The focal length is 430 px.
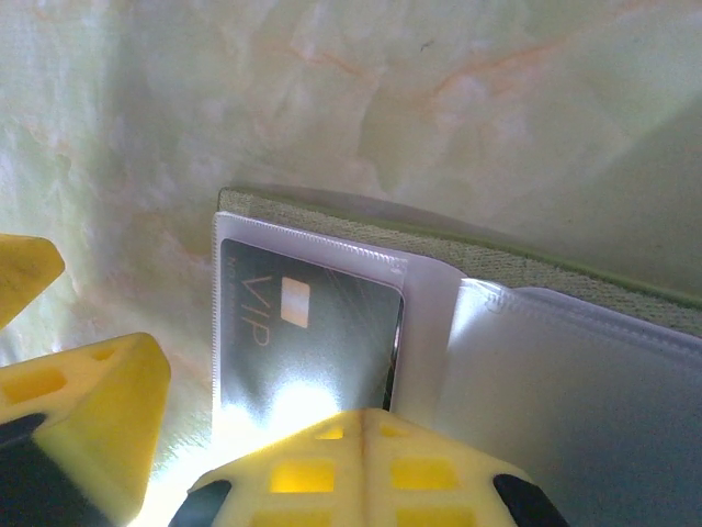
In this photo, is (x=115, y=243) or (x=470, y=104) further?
(x=115, y=243)

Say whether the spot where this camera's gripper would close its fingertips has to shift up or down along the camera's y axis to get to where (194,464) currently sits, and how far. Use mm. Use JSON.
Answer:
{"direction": "down", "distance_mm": 42}

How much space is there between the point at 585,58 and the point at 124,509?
11.9 cm

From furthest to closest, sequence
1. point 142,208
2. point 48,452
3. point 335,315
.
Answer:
1. point 142,208
2. point 335,315
3. point 48,452

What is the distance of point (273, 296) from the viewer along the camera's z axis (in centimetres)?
11.1

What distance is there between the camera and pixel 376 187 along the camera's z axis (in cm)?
9.4

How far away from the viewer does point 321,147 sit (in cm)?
10.0

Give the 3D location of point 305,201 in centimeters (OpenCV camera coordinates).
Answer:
(-1.2, -1.6, 10.6)

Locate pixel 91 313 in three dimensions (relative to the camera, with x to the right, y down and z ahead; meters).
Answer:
(-0.120, 0.023, 0.194)

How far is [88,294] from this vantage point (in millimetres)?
192

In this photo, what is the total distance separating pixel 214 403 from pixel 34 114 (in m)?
0.155

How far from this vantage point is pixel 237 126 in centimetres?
11.5

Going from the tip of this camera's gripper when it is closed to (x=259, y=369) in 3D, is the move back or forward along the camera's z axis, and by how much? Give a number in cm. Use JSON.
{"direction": "forward", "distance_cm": 2.9}

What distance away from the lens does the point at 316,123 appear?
0.328ft

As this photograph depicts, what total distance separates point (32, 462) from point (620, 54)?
115 mm

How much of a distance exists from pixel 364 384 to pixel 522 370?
0.121 ft

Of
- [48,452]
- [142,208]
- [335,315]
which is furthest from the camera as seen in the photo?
[142,208]

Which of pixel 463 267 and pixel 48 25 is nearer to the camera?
pixel 463 267

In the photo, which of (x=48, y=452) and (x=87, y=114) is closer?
(x=48, y=452)

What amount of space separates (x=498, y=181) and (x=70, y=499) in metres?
0.097

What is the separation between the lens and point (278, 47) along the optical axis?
10.2 centimetres

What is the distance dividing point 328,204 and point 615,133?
0.196 ft

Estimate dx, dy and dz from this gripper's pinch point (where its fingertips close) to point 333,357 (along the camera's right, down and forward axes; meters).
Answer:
(-0.007, -0.014, 0.010)

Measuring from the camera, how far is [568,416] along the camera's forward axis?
0.243 ft

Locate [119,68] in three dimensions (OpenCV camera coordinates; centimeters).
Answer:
(-7.9, -6.6, 14.3)

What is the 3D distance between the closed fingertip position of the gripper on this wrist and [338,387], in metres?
0.014

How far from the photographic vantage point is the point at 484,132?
78mm
